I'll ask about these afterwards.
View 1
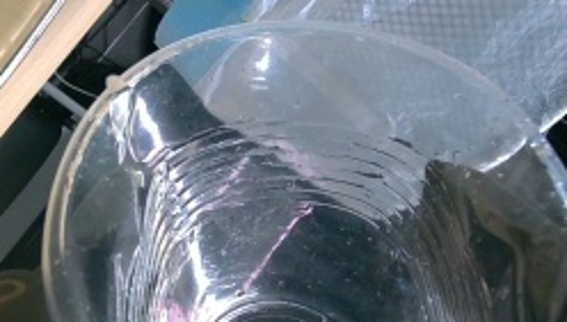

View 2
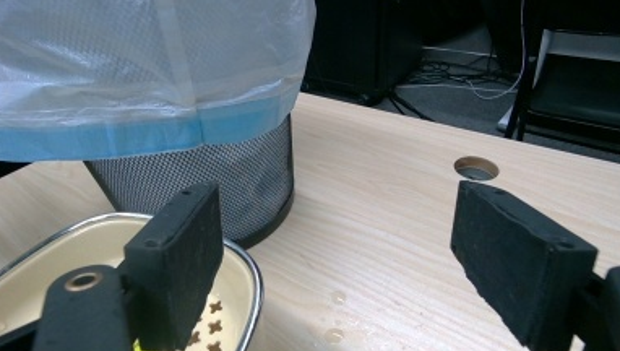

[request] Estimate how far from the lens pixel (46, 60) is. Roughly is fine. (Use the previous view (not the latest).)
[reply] In camera coordinates, pixel (46, 60) has a depth of 432 mm.
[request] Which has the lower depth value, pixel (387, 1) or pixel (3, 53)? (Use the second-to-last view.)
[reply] Pixel (387, 1) and pixel (3, 53) differ in depth, and the closer of them is pixel (3, 53).
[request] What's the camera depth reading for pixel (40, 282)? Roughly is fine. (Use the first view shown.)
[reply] The image puts pixel (40, 282) at a depth of 71 mm.
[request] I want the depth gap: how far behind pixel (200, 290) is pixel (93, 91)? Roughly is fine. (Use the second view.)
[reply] With pixel (200, 290) set to zero depth, pixel (93, 91) sits at 132 mm.
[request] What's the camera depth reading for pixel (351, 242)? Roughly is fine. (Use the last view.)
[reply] The estimated depth of pixel (351, 242) from the camera is 346 mm.
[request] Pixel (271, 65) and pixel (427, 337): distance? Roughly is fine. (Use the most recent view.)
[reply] Measured in 3D, the distance from pixel (271, 65) to pixel (427, 337) is 230 mm.
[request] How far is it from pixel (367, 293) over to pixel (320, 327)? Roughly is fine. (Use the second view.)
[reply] As the crow flies, pixel (367, 293) to pixel (320, 327) is 50 mm.
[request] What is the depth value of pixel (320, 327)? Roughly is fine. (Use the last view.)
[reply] In camera coordinates, pixel (320, 327) has a depth of 278 mm.
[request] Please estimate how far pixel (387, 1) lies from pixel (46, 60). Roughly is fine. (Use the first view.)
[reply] The estimated distance from pixel (46, 60) to pixel (387, 1) is 355 mm.
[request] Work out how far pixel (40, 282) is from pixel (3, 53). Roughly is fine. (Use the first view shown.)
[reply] The estimated distance from pixel (3, 53) to pixel (40, 282) is 77 mm.
